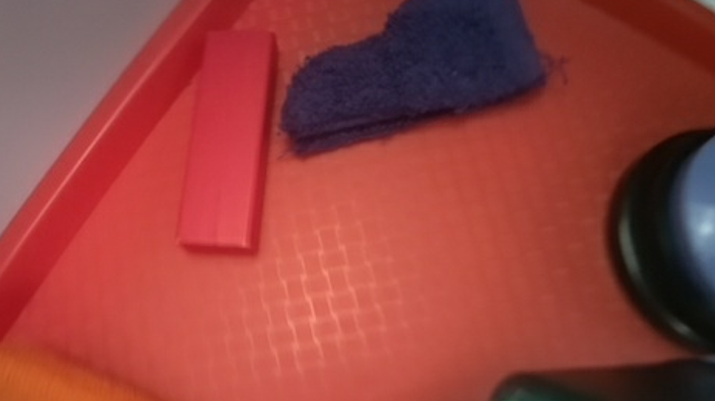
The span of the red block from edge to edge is 29 mm.
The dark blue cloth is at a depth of 196 mm.
